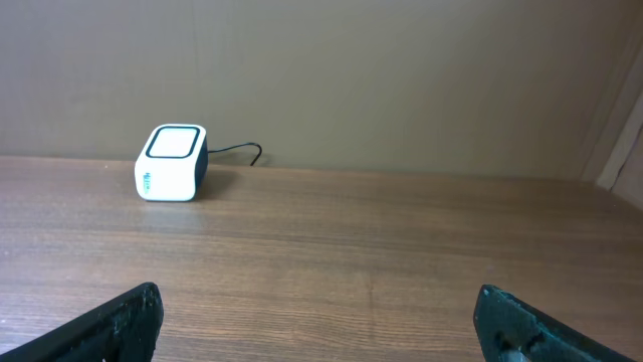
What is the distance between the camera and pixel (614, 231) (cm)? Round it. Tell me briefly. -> The distance from the camera to pixel (614, 231) is 48cm.
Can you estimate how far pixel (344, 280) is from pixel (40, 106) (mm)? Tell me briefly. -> The straight-line distance between pixel (40, 106) and pixel (344, 280) is 651mm.
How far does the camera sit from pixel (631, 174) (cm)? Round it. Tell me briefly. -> In camera coordinates, pixel (631, 174) has a depth of 57cm.
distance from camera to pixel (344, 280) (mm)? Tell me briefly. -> Measured from the camera, pixel (344, 280) is 364mm away.
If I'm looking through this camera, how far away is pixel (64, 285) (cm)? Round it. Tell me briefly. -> The distance between the lens and pixel (64, 285) is 34cm.
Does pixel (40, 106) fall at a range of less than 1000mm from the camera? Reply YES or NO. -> YES
